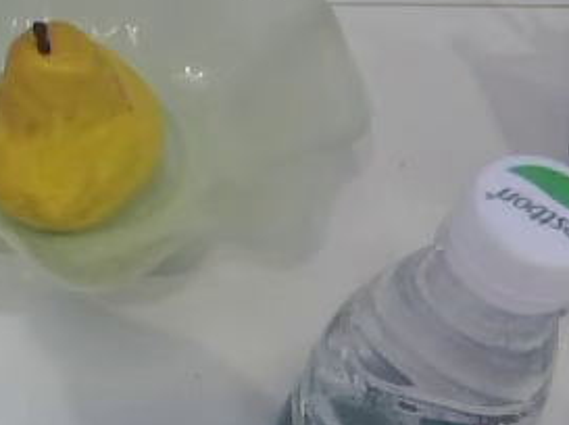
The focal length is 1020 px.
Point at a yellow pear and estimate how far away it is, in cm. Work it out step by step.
Pixel: (67, 132)
Edge pixels: (26, 226), (113, 52)
Size in pixels = √((113 - 26)² + (226 - 52)²) = 195 px
Physical size ≈ 7.1 cm
Depth = focal length × physical size / size in pixels = 1020 × 7.1 / 195 = 37.1 cm
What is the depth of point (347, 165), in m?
0.458
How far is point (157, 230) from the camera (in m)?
0.416
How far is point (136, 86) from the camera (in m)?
0.383
